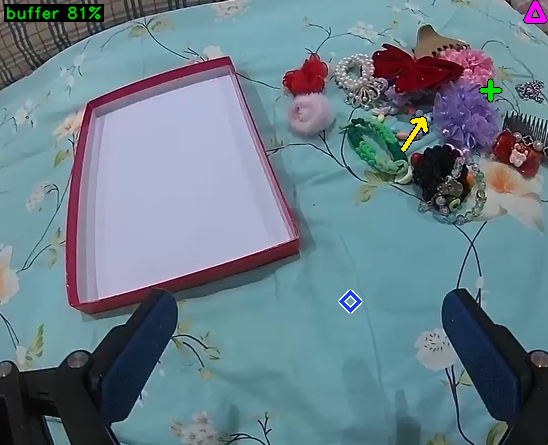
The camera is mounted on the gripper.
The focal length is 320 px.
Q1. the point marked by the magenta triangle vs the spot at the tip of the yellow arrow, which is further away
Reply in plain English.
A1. I'd go with the point marked by the magenta triangle.

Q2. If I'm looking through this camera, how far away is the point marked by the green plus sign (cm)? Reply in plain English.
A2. That's 27.7 cm.

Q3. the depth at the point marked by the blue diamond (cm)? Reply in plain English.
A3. Estimated at 21.6 cm.

